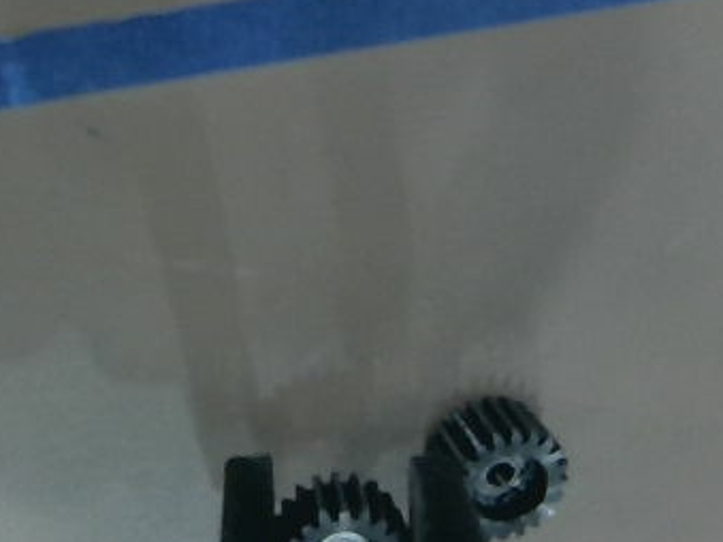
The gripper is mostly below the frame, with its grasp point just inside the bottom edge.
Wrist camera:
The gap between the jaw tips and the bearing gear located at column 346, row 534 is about 13 millimeters.
